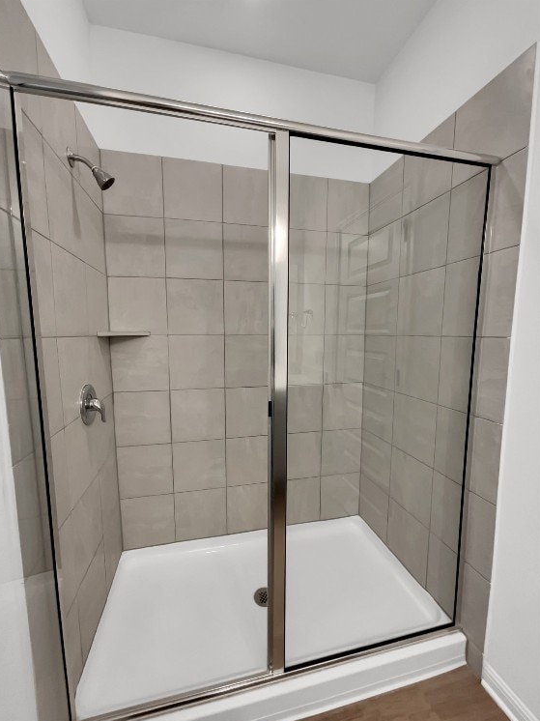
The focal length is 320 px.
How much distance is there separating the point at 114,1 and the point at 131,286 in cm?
107

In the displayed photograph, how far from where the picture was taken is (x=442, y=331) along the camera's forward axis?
1.22 m

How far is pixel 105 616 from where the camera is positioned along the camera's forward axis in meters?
1.24

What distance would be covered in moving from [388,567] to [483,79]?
73.7 inches

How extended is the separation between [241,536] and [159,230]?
62.7 inches

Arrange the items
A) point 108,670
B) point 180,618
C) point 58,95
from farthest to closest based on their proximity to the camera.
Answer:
point 180,618 → point 108,670 → point 58,95

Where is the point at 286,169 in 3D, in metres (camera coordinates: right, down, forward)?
(0.04, -0.50, 0.86)

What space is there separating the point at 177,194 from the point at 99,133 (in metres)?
0.39

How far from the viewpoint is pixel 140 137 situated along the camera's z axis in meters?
1.43

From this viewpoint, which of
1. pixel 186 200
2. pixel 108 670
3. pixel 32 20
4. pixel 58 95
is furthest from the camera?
pixel 186 200

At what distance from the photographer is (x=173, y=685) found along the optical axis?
3.26 ft

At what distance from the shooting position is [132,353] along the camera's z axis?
59.0 inches

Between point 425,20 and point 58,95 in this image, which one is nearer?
point 58,95

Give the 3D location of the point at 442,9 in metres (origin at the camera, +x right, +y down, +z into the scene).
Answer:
(0.65, -1.32, 1.24)

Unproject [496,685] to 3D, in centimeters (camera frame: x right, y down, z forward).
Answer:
(72, 104, 102)

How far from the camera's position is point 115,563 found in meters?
1.45

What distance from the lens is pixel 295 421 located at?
3.73 ft

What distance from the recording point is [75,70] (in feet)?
3.92

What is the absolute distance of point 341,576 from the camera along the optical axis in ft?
4.47

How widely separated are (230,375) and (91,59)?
1483 mm

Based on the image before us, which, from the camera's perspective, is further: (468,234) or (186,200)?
(186,200)

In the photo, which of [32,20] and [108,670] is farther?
[108,670]

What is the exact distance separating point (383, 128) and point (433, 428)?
1488 mm
